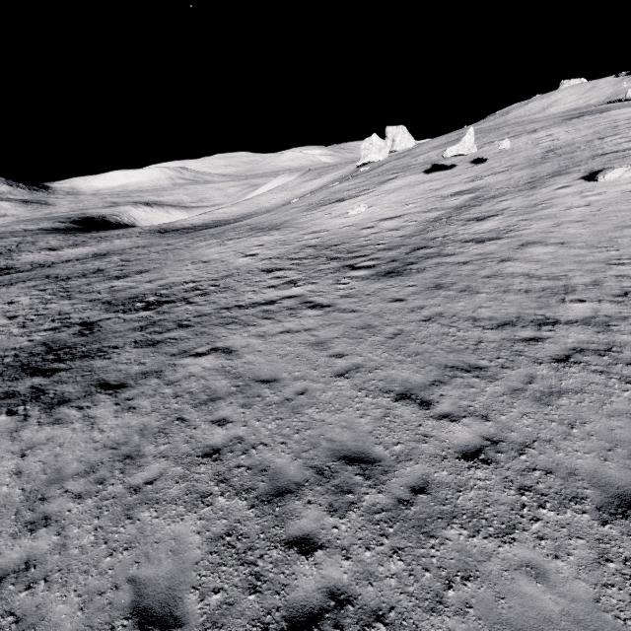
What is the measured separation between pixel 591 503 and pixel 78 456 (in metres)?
11.2

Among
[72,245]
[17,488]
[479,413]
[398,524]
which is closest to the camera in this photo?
[398,524]

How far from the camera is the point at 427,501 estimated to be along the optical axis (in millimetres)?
5637

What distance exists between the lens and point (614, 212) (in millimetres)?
15055

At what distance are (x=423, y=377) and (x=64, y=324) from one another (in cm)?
2035

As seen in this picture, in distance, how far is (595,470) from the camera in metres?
5.53

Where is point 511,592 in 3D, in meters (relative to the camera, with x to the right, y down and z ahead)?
(2.67, 3.77, 4.30)

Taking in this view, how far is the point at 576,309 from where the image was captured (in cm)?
994

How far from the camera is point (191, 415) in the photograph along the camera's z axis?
29.7 feet

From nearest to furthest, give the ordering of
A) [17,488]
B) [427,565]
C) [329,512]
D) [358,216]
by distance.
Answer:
[427,565] → [329,512] → [17,488] → [358,216]

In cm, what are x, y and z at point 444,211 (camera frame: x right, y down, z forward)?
(926, -749, 2272)

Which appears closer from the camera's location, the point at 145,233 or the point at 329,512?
the point at 329,512

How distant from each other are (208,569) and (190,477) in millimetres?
2144

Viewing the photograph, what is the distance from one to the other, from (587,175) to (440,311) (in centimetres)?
1724

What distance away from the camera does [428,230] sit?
20.4m

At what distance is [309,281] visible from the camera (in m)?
17.6

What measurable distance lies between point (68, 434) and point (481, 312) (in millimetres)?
13649

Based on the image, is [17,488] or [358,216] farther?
[358,216]

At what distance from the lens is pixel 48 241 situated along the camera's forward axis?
225 ft

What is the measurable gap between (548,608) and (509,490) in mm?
1665

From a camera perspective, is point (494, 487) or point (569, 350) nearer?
point (494, 487)

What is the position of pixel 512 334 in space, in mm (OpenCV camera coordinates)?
(5957, 582, 9555)

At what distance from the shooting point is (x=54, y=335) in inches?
675
